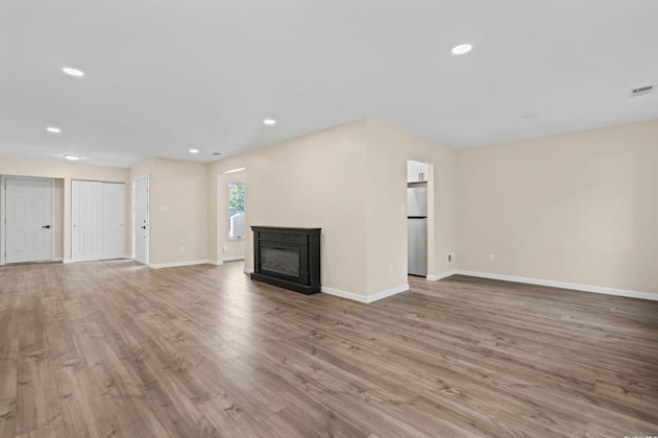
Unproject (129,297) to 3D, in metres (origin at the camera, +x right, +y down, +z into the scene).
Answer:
(-2.85, 1.13, 4.32)

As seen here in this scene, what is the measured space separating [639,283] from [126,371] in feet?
20.3

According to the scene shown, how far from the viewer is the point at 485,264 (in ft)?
18.6

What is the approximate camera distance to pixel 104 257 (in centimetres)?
815

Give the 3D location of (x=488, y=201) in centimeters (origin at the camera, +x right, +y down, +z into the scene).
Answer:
(294, -32, 562)

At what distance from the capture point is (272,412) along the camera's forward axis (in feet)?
5.79

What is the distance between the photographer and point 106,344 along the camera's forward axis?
2725 mm

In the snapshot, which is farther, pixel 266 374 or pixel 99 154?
pixel 99 154

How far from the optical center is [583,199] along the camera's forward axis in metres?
4.66

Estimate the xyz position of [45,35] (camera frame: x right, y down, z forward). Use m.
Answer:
(-2.05, -1.32, 2.19)

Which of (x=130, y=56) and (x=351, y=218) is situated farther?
(x=351, y=218)

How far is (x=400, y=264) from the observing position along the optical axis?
4.67 m

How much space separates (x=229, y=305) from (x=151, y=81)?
2.69 meters

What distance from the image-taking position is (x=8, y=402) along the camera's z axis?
72.9 inches

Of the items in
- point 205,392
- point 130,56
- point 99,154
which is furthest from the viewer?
point 99,154

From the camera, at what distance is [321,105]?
359cm

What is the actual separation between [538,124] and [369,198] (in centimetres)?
271

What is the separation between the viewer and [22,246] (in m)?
7.38

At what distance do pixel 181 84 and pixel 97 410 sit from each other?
2776mm

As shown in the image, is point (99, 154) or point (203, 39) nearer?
point (203, 39)

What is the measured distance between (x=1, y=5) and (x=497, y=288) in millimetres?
6073

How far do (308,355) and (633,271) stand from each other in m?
4.81

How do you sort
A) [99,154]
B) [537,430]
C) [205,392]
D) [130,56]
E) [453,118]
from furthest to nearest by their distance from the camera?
[99,154] → [453,118] → [130,56] → [205,392] → [537,430]
